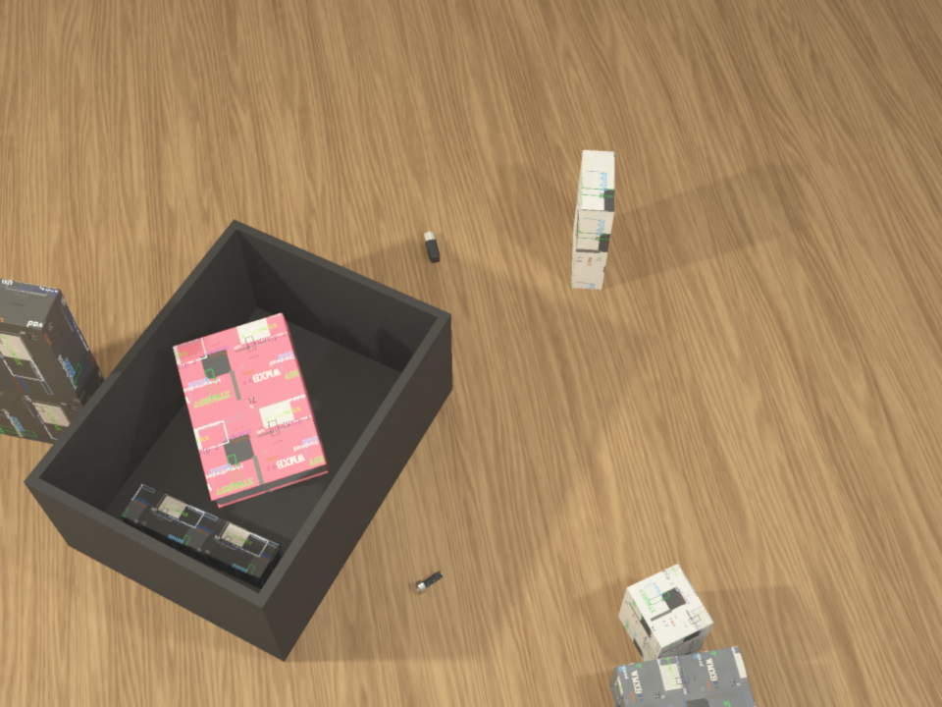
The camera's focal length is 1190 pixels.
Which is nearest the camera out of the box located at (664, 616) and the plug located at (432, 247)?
The box is the nearer one.
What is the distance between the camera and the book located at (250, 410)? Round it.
I'd say 1.3m.
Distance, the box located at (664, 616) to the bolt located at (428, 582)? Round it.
The distance is about 0.3m.
